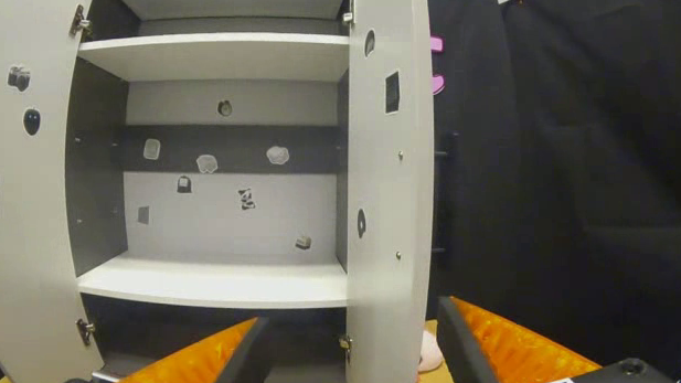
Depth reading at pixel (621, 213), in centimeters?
74.1 cm
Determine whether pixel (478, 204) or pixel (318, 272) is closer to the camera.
Pixel (318, 272)
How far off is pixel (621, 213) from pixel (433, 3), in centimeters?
94.2 cm
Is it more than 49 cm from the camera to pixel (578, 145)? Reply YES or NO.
YES
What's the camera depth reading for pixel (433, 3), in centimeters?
98.7 cm
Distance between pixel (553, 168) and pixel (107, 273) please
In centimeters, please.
118.8 cm
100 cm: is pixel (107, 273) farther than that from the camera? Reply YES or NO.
NO
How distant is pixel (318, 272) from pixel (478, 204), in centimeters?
59.1 cm
